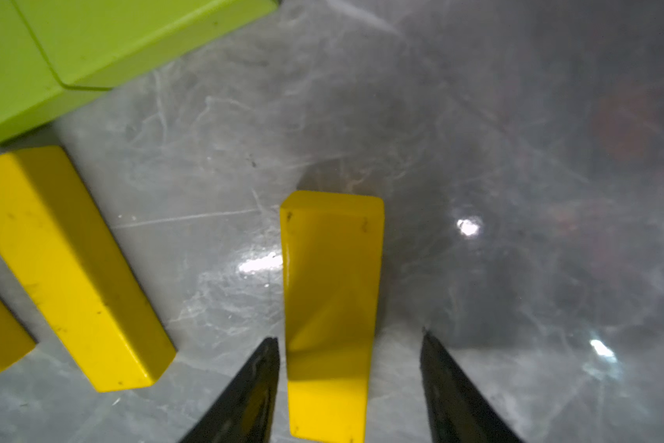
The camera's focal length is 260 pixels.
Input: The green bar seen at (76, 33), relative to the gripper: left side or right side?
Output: From what I can see, left.
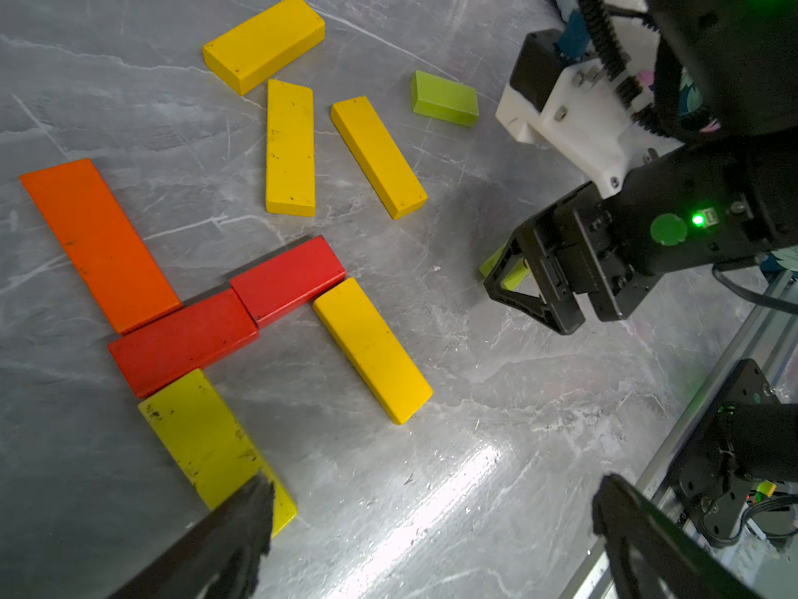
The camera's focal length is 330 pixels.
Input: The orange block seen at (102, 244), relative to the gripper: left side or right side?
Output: From what I can see, left.
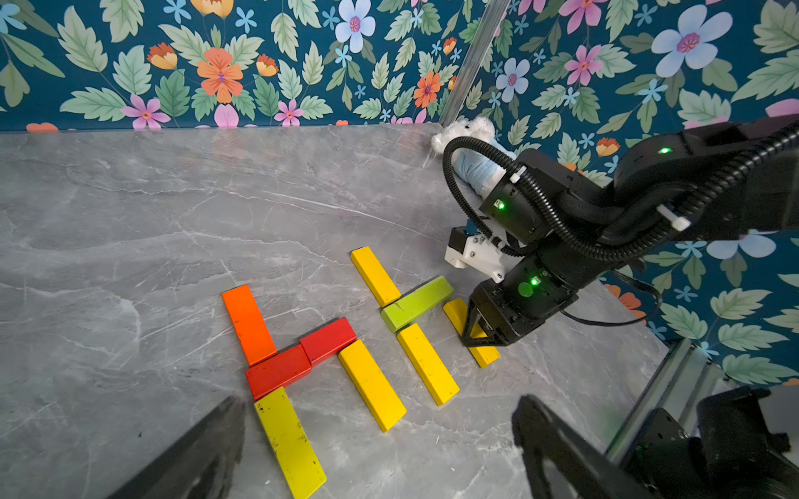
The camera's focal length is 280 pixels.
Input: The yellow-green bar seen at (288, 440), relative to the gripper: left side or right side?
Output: From what I can see, left.
